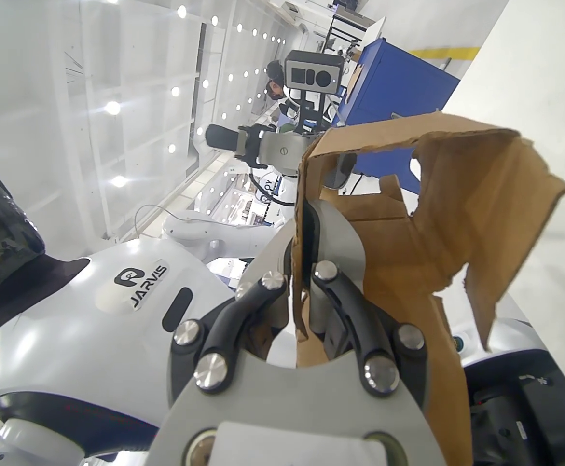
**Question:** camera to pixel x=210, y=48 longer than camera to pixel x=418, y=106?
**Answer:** yes

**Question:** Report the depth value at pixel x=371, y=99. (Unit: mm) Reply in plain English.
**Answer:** Pixel x=371, y=99 appears at a camera distance of 1085 millimeters.

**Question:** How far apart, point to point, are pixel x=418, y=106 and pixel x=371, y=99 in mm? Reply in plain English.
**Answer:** The estimated distance from pixel x=371, y=99 to pixel x=418, y=106 is 235 millimeters.

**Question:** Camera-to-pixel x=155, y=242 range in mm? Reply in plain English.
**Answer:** From the viewpoint of this photo, pixel x=155, y=242 is 416 millimeters away.

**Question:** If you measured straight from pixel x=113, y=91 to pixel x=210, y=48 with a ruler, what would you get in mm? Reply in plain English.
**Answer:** As the crow flies, pixel x=113, y=91 to pixel x=210, y=48 is 2568 millimeters.

